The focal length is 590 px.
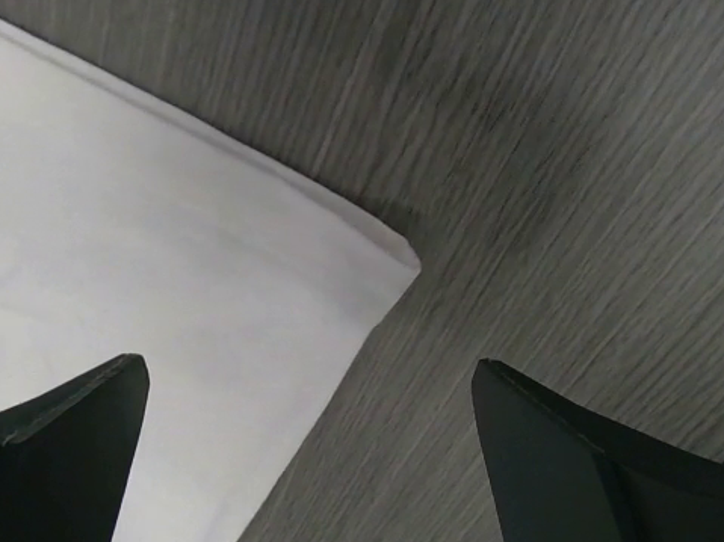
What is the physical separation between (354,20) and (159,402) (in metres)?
0.16

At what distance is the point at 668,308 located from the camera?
0.562ft

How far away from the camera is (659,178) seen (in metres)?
0.15

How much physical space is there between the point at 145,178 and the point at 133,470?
14.5cm

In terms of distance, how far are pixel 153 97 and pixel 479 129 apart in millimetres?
93

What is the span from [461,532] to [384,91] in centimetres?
17.2

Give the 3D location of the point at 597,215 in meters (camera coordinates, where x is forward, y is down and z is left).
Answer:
(0.162, -0.015, -0.062)

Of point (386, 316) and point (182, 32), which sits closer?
point (182, 32)

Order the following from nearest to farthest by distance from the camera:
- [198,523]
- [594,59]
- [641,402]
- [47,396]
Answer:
[47,396], [594,59], [641,402], [198,523]

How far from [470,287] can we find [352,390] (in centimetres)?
5.9

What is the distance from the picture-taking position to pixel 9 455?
80 millimetres

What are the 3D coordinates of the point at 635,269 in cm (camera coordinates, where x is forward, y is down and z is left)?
(16.7, 0.0, -7.5)

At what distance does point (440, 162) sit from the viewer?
163 mm

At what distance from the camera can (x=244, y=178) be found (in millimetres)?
176

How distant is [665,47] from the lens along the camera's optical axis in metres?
0.14

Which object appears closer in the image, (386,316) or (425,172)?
(425,172)

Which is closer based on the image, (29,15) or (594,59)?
(594,59)

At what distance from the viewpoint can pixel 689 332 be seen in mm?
174

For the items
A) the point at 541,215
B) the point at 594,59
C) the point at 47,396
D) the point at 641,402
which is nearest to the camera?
the point at 47,396

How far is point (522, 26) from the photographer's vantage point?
144 millimetres

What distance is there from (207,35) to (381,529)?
0.20 m

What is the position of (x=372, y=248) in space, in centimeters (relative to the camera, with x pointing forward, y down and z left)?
(17.9, -0.7, -0.3)

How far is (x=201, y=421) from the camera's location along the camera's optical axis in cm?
23.2
